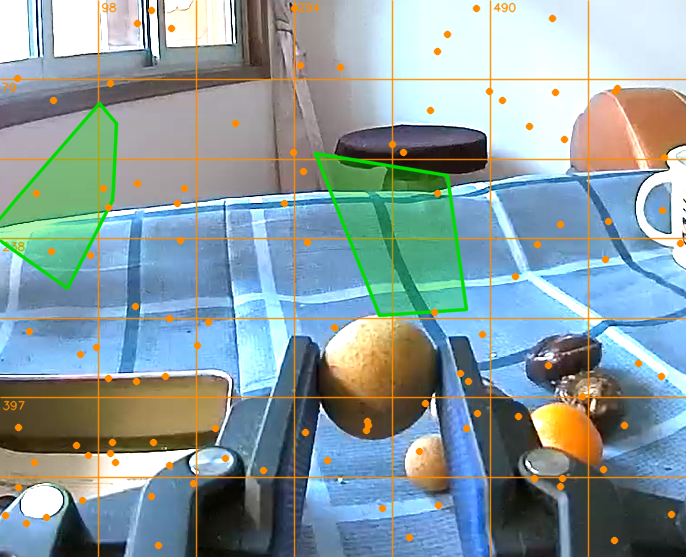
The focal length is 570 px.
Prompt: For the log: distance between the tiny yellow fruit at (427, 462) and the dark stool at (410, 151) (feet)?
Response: 6.5 ft

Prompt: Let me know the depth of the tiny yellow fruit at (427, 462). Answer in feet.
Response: 0.8 ft

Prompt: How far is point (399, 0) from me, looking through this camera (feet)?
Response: 7.9 ft

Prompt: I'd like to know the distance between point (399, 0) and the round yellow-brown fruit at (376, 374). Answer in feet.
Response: 8.7 ft

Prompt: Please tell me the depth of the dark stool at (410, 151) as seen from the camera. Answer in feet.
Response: 7.0 ft

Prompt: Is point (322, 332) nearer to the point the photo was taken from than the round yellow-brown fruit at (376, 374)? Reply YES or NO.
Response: NO

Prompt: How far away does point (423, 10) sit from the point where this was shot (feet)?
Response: 7.9 ft

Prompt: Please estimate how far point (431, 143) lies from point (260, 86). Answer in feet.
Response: 2.7 ft

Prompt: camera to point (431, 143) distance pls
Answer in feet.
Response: 7.0 ft

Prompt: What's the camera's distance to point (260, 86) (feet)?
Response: 7.8 ft

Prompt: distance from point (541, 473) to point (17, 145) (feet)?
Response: 4.8 ft

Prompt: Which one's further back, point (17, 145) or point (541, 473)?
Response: point (17, 145)

